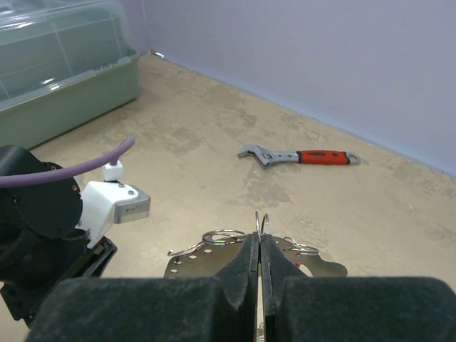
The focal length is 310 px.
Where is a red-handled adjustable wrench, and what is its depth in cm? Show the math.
Pixel: (322, 157)
Edge pixels: (237, 154), (356, 164)
Size in pixels = √((356 − 237)² + (164 − 154)²) = 119 px
Physical size ≈ 25.0 cm
Distance from the camera = focal length × physical size ÷ size in pixels = 310 × 25.0 ÷ 119 = 65.1 cm
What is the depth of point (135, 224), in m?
0.487
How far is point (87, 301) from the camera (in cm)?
3.3
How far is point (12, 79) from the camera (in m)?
0.492
